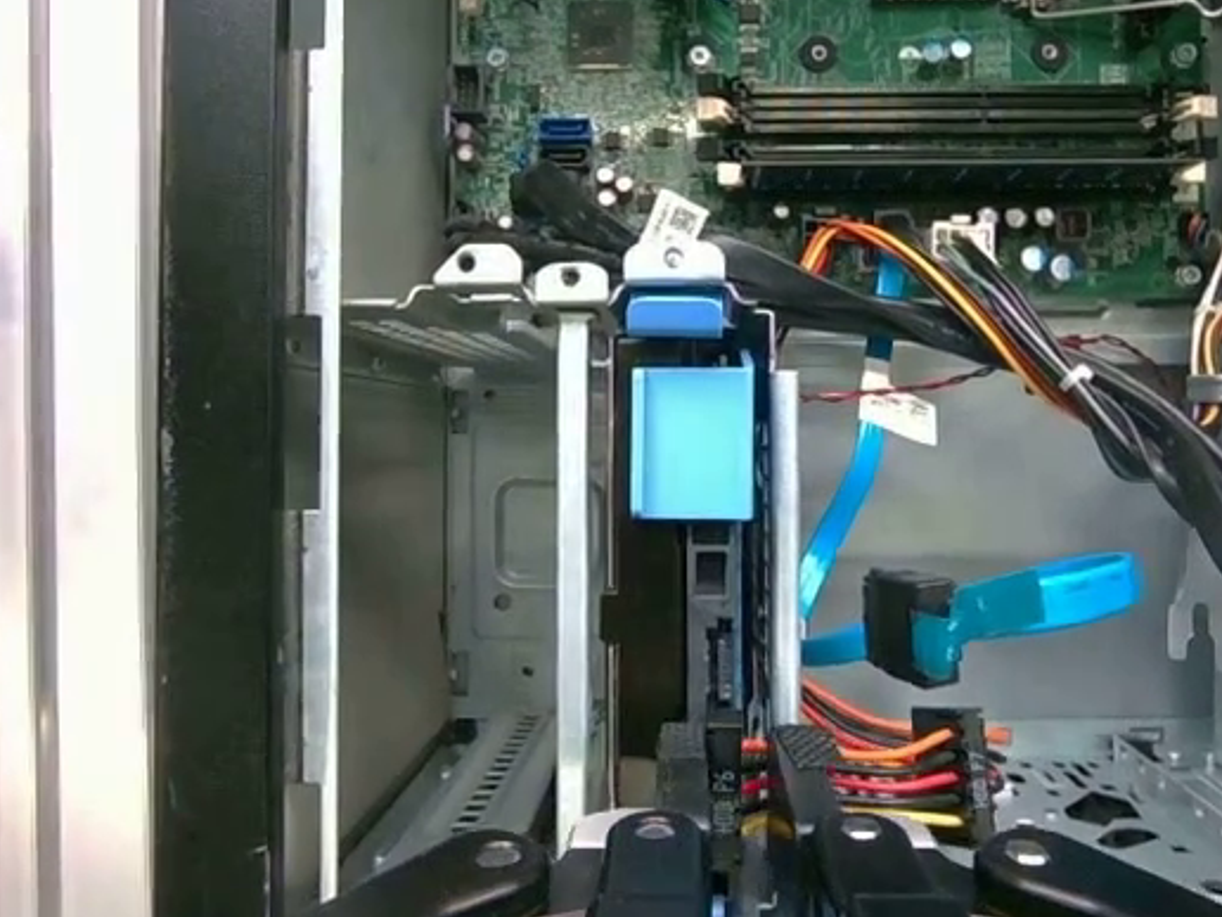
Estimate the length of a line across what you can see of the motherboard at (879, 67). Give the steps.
Real span ≈ 24.1 cm
Edges: (455, 67), (1204, 67)
Span in pixels = 1204 − 455 = 749 px
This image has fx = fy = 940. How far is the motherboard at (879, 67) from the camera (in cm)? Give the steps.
Distance = focal length × real span / span in pixels = 940 × 24.1 / 749 = 30.2 cm
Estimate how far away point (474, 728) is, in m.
0.315
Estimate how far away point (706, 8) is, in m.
0.306
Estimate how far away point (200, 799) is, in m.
0.146
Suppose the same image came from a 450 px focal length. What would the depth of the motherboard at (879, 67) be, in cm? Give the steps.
Distance = focal length × real span / span in pixels = 450 × 24.1 / 749 = 14.5 cm
